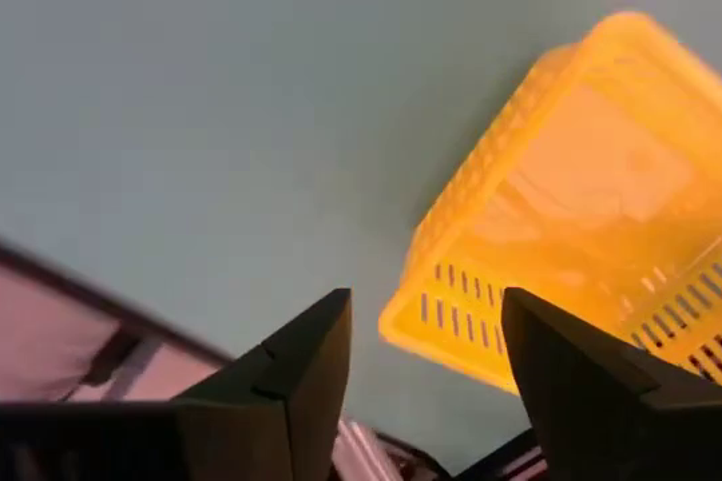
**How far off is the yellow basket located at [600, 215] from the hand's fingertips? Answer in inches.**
4.9

